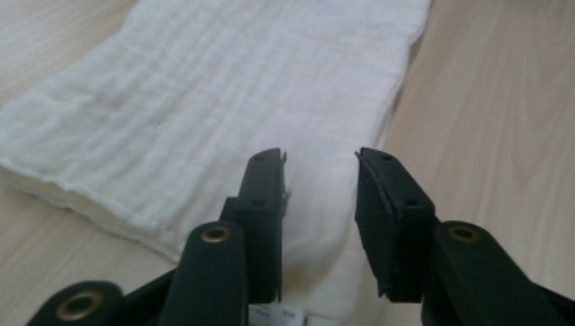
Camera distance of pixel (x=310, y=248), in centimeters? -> 10.9 centimeters
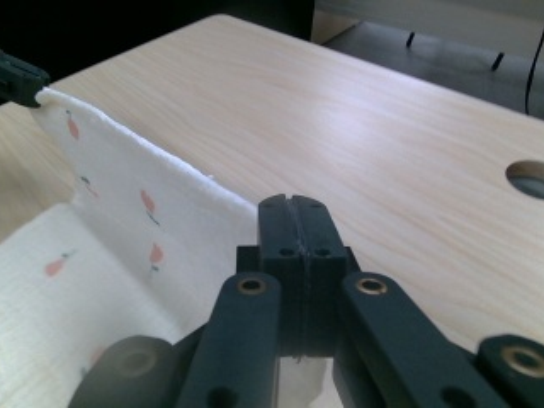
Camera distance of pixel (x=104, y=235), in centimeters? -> 30.7 centimeters
